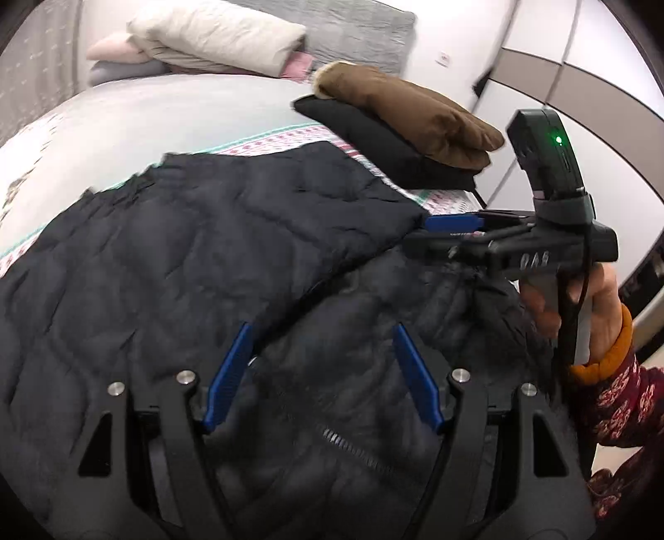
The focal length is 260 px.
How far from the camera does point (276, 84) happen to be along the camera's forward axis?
850 millimetres

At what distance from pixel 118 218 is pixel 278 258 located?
0.174 metres

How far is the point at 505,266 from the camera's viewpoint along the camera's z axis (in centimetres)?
12.0

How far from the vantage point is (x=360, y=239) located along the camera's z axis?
0.778 feet

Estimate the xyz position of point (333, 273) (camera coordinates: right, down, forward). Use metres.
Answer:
(0.008, 0.005, 0.211)

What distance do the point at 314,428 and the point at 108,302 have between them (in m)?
0.157

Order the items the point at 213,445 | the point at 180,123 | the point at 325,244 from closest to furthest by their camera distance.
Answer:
the point at 213,445 < the point at 325,244 < the point at 180,123

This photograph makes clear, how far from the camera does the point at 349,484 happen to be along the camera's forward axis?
10.5 centimetres

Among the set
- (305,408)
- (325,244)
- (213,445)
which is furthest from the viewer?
(325,244)

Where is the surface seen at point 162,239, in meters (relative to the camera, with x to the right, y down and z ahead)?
(-0.133, -0.023, 0.180)

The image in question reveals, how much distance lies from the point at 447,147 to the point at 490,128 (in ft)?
0.566

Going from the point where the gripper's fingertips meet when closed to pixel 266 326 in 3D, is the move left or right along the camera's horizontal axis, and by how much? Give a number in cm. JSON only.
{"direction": "left", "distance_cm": 3.7}

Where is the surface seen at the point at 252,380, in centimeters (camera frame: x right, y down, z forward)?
(-4.3, 6.8, 13.9)

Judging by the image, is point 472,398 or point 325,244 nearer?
point 472,398

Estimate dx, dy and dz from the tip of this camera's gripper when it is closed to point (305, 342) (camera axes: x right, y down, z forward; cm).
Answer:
(-1.2, 1.5, 3.4)

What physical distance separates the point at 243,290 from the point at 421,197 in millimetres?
383

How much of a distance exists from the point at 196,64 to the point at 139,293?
4.145 feet

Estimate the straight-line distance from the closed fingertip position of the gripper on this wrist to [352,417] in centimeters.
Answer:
6.0

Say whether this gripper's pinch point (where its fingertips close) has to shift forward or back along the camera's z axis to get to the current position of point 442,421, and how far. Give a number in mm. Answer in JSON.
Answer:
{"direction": "back", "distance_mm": 70}

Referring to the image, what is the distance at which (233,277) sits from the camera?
0.549ft

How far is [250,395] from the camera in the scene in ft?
0.434

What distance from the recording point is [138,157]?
312 millimetres

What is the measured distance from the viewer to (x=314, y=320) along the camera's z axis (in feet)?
0.584

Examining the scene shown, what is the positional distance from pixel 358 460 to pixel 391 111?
491 millimetres

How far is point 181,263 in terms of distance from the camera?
0.167 m

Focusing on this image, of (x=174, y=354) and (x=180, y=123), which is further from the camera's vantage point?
(x=180, y=123)

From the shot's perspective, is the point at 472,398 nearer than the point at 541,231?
Yes
